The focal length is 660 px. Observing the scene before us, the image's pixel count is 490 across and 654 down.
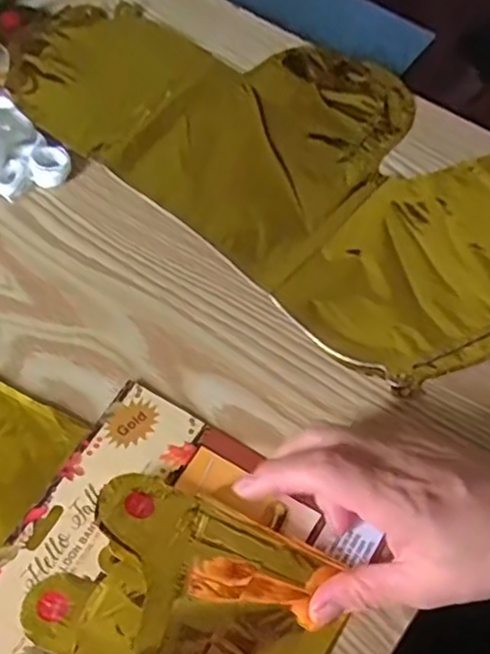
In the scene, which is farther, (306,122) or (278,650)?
(306,122)

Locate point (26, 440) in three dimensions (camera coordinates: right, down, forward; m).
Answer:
(-0.117, 0.061, 0.339)

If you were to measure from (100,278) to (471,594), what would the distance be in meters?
0.273

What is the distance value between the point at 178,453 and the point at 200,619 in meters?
0.092

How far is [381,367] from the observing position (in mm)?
395

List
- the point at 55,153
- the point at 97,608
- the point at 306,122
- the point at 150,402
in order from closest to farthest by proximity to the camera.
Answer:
the point at 97,608, the point at 150,402, the point at 55,153, the point at 306,122

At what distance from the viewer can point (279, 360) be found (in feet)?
1.287

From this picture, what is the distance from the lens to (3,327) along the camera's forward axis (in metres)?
0.387

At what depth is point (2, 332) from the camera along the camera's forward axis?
384mm

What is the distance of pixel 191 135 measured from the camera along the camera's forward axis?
497 millimetres

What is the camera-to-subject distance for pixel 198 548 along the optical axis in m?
0.303

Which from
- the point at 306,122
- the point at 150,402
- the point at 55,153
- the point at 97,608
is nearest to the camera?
the point at 97,608

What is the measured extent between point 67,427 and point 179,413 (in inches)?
2.44

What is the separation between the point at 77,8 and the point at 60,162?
5.90 inches

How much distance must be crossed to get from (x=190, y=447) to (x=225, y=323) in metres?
0.086

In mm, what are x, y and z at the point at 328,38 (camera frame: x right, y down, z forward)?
(62, -220, 637)

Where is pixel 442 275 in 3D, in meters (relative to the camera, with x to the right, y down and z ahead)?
(0.117, -0.024, 0.438)

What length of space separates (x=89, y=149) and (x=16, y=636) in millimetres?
325

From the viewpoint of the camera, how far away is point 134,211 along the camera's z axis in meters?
0.448

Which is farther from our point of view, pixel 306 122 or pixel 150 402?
pixel 306 122

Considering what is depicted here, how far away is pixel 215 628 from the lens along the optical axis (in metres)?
0.288

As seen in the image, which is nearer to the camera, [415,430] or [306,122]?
[415,430]

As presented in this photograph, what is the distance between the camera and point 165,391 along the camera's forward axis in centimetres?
37.2
